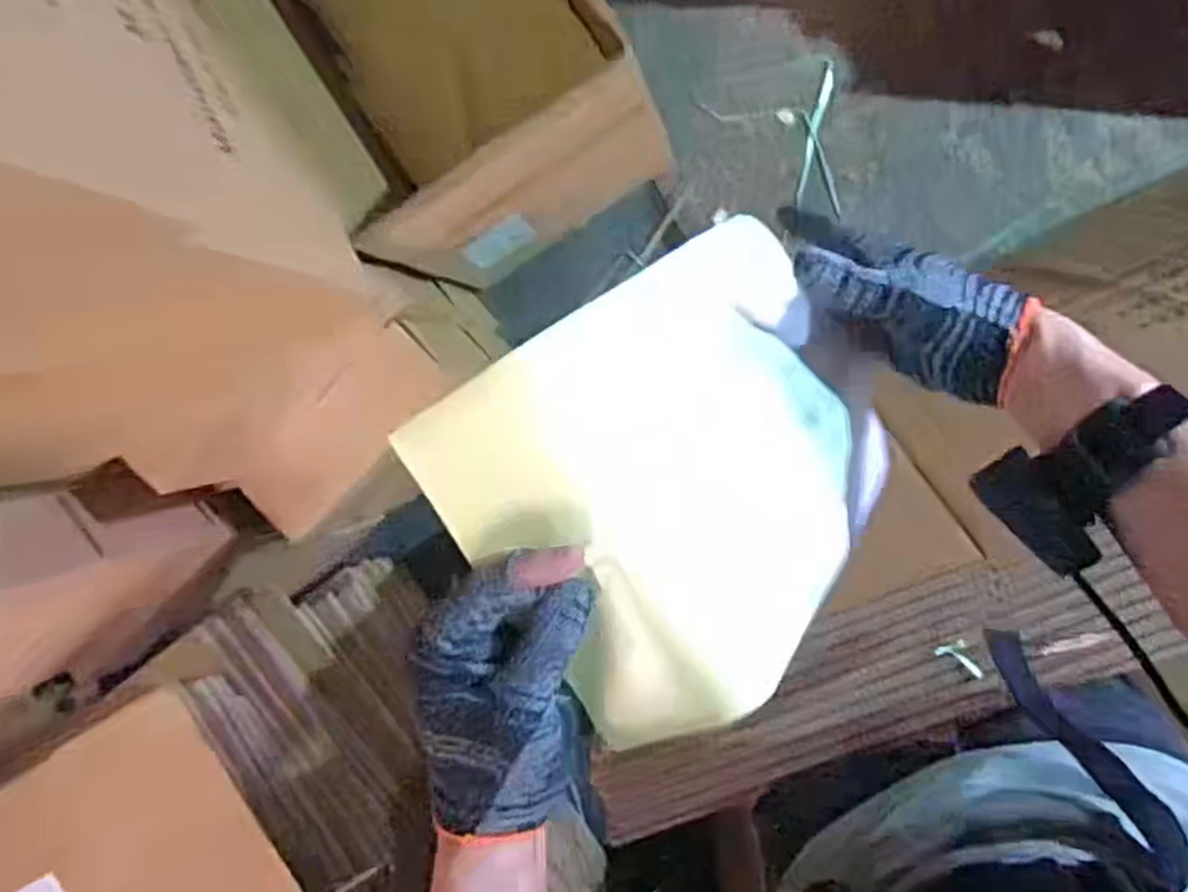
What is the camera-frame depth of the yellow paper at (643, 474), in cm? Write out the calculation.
Edge pixels: (460, 552), (812, 312)
Actual size across the line of sight ≈ 23.7 cm
Size in the image = √((812 − 460)² + (552 − 312)²) = 426 px
Focal length ≈ 860 px
Distance = focal length × actual size / size in the image = 860 × 23.7 / 426 = 47.8 cm
